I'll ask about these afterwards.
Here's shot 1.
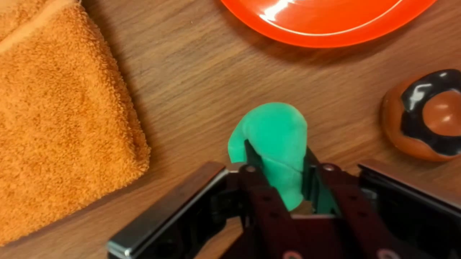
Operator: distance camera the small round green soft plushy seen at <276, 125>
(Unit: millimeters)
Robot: 157 millimetres
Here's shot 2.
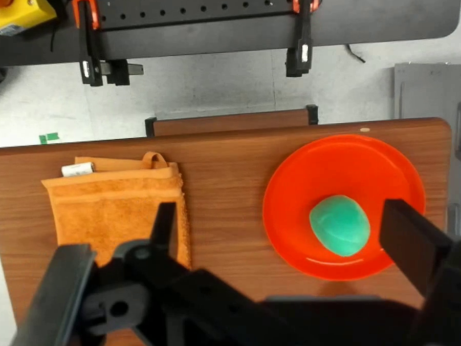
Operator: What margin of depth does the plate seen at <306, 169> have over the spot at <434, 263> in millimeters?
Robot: 332 millimetres
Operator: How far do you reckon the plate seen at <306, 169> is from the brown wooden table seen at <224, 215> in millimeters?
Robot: 118 millimetres
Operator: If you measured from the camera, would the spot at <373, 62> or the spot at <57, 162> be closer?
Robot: the spot at <57, 162>
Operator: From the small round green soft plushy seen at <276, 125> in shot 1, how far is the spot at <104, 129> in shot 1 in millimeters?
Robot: 130 millimetres
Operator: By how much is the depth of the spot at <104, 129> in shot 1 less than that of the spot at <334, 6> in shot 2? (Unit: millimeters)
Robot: 255 millimetres
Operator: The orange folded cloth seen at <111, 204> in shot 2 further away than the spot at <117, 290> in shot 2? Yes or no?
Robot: yes
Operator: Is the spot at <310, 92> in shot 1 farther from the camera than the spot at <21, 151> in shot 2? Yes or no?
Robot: no
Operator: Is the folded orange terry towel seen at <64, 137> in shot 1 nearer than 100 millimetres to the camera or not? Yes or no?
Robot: no
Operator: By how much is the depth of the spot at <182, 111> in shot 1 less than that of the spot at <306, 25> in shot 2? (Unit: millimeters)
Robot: 217 millimetres
